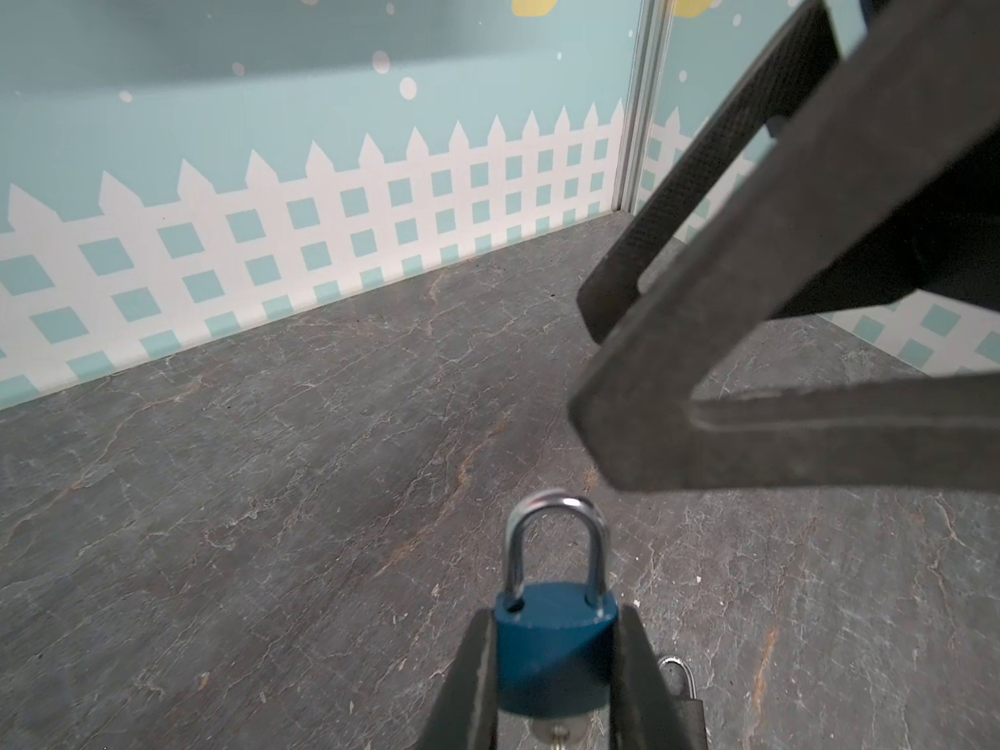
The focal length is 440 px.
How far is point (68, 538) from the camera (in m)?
0.327
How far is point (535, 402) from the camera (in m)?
0.456
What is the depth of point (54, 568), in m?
0.311
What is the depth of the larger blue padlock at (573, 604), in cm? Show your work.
True size ≈ 2.5 cm
Edges: (496, 604), (616, 604)
Apparent size = 616 - 496 = 120 px
Depth = focal length · true size / apparent size = 440 · 2.5 / 120 = 9.2 cm
